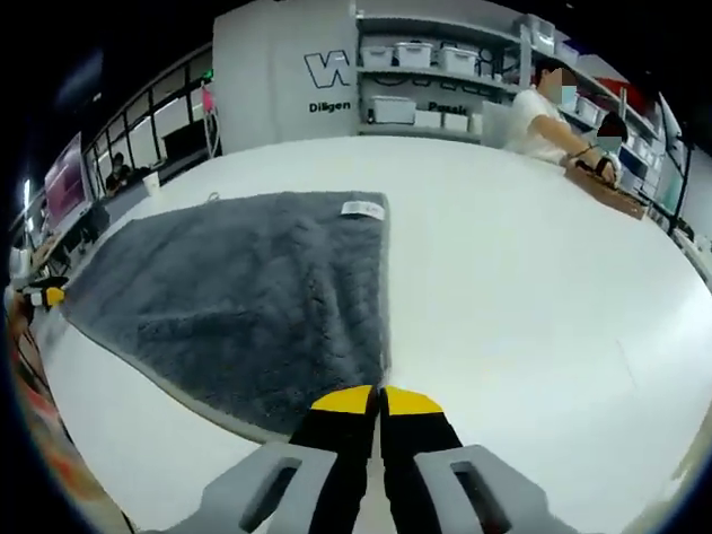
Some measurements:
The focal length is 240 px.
Okay, point (186, 169) versus point (425, 392): which one's closer to the camera? Point (425, 392).
Okay, point (472, 341) versus point (323, 107): which one's closer to the camera? Point (472, 341).
Okay, point (556, 374) versus point (185, 282): which one's closer to the camera? Point (556, 374).
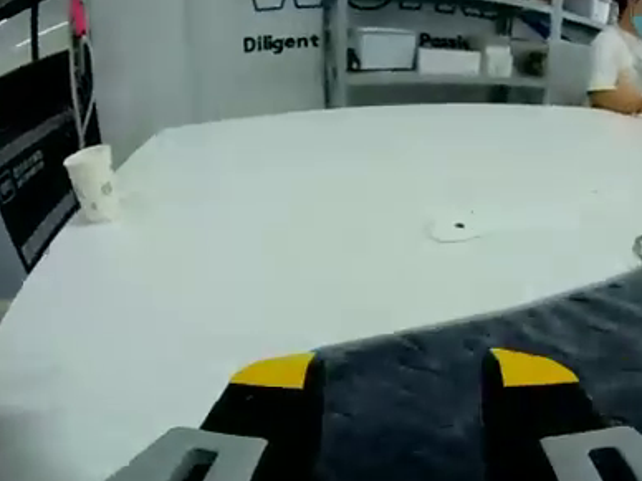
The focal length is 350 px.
Okay, point (164, 58) versus point (402, 248): which one's closer to the camera? Point (402, 248).
Okay, point (588, 268) versus point (460, 25): which one's closer to the camera? Point (588, 268).
Okay, point (292, 27) versus point (429, 394): which one's closer to the camera? Point (429, 394).
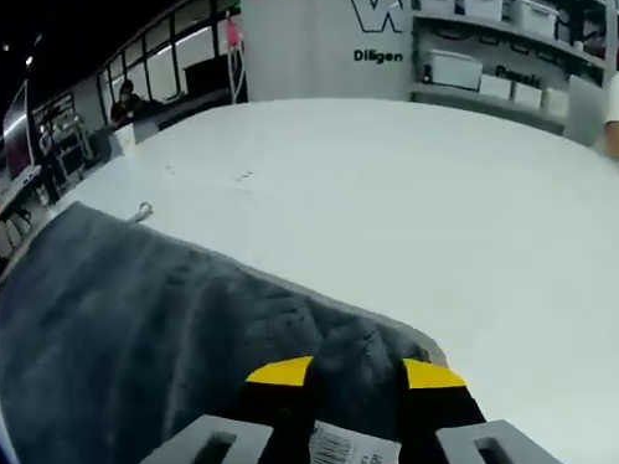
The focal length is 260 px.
Okay, point (171, 354) versus point (364, 401): which one's closer to the camera? Point (364, 401).
Okay, point (165, 117) versus point (458, 307): which one's closer to the camera? Point (458, 307).
